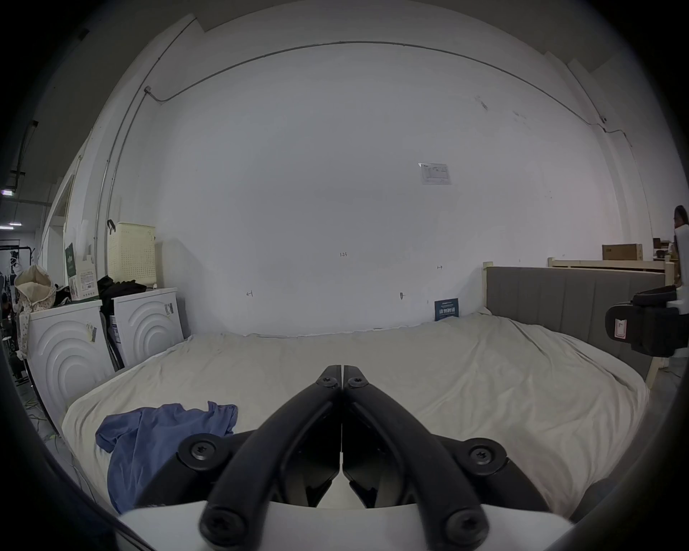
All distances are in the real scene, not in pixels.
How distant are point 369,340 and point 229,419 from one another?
0.722m

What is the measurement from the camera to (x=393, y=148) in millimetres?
1179

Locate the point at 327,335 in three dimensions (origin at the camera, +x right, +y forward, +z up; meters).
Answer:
(-0.098, 1.115, -0.328)

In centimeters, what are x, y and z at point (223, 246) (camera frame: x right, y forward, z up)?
(-84.0, 124.2, 21.0)

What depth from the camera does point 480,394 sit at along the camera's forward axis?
0.418 meters

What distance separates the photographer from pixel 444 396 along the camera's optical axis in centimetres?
45.3

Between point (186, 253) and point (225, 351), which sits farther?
point (186, 253)

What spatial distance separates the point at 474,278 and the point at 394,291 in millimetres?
582

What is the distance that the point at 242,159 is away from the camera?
120.2 centimetres

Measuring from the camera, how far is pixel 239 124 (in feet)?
3.873

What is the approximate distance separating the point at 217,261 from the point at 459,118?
84.38 inches

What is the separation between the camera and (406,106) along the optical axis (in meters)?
1.147

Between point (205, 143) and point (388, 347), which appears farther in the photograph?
point (205, 143)

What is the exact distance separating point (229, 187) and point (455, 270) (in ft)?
5.439

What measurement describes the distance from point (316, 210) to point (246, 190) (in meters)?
0.527

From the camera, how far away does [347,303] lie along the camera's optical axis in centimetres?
123.7

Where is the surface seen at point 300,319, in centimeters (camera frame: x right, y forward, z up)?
(-27.6, 124.7, -26.6)

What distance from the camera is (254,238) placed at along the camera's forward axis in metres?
1.234

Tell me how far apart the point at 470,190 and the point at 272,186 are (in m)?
1.362

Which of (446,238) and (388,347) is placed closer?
(388,347)

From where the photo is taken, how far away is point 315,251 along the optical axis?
4.032 ft
